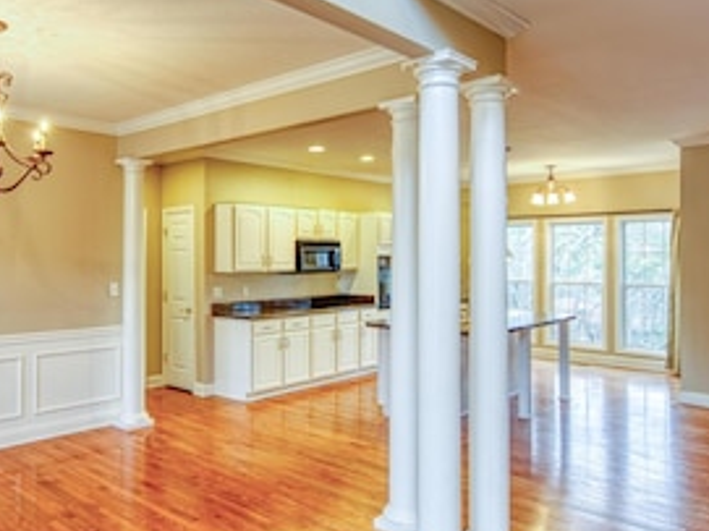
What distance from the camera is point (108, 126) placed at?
17.5 ft

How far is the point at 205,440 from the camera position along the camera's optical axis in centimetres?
513

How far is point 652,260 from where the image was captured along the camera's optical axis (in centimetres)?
883

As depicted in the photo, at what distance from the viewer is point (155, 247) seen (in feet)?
22.9

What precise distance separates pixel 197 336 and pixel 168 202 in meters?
1.47

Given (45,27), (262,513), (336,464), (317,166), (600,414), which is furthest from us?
(317,166)

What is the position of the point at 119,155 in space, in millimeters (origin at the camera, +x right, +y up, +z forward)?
(-2041, 944, 5410)

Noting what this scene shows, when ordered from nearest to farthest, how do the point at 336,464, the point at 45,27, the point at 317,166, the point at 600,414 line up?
the point at 45,27, the point at 336,464, the point at 600,414, the point at 317,166

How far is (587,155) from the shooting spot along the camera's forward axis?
781cm

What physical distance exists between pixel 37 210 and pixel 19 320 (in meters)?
0.87

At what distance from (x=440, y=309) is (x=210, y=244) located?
13.9ft

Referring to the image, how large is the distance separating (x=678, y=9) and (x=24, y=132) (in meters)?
4.35

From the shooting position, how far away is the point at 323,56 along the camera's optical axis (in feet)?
11.8

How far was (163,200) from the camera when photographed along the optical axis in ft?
22.9

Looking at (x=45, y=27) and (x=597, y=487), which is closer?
(x=45, y=27)

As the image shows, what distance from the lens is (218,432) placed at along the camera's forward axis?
17.6ft

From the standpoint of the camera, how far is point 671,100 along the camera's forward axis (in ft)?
16.4

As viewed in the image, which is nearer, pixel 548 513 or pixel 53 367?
pixel 548 513

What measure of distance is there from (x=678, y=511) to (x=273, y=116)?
3.31m

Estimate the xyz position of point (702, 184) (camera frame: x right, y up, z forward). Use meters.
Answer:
(3.25, 0.79, 6.64)

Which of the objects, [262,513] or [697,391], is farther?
[697,391]

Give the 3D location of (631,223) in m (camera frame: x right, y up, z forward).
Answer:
(3.50, 0.56, 8.92)

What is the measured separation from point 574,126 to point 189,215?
3.75 metres
